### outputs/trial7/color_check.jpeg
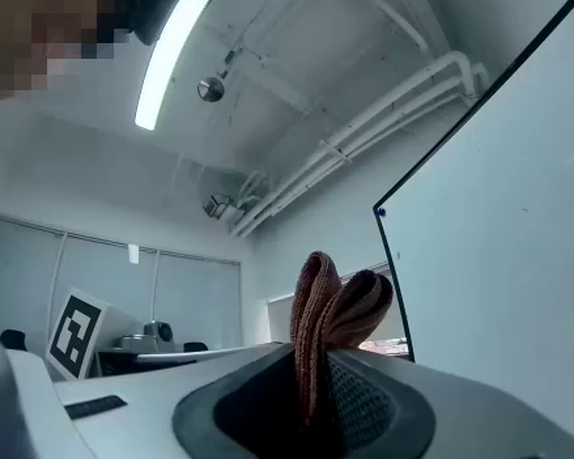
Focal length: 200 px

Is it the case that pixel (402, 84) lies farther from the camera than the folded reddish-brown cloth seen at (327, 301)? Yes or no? Yes
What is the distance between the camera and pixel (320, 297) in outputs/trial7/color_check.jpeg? It's about 0.11 meters away.
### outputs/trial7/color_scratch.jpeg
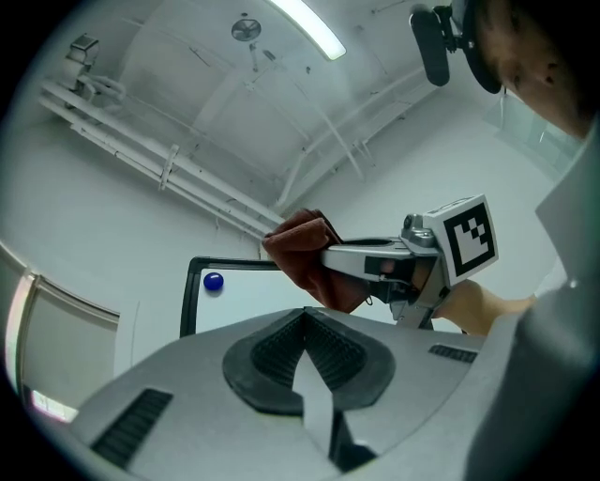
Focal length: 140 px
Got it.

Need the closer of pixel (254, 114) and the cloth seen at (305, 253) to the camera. The nearer one is the cloth seen at (305, 253).
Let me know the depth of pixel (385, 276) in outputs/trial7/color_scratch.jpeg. Somewhere near 0.13 meters.
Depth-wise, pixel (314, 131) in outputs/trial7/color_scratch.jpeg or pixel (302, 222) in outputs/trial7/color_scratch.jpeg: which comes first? Looks like pixel (302, 222) in outputs/trial7/color_scratch.jpeg.
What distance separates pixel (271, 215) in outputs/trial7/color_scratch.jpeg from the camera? Looks like 1.55 meters.
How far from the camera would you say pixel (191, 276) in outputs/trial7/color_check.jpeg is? Approximately 2.66 meters.
